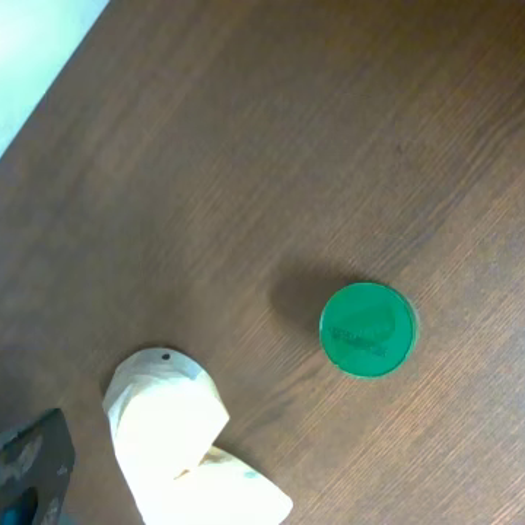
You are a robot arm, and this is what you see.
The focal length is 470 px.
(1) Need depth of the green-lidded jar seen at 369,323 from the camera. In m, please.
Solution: Approx. 0.327m
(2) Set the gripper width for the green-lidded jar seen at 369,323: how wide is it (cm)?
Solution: Approx. 6.8cm
